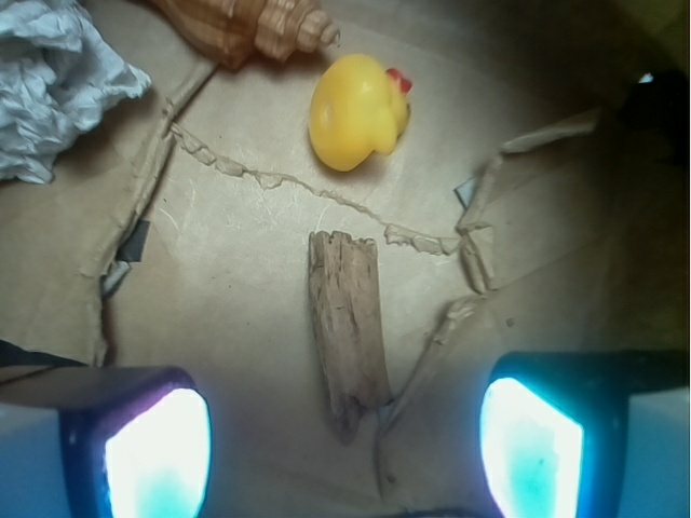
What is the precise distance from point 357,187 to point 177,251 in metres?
0.06

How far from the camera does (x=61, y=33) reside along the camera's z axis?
81 millimetres

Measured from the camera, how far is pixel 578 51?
11.8 centimetres

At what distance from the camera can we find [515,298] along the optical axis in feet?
0.41

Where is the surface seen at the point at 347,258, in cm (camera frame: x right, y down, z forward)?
(0.6, -0.2, 11.2)

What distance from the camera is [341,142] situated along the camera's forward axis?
104mm

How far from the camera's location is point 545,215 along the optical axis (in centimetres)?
12.6

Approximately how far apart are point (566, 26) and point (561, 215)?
0.07 metres

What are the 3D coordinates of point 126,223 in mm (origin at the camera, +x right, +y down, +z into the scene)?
(-65, -13, 112)

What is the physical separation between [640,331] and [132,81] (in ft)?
0.60

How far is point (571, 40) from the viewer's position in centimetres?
11.6

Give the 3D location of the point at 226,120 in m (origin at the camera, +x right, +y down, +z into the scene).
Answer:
(-0.035, -0.049, 0.120)

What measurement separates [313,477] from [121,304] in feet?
0.28

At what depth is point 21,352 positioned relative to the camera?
0.11 metres

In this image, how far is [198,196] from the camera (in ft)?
0.39

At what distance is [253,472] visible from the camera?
0.377ft

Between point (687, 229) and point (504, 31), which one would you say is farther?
point (504, 31)

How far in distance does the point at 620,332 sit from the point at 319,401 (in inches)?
4.18

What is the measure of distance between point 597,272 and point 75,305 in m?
0.18
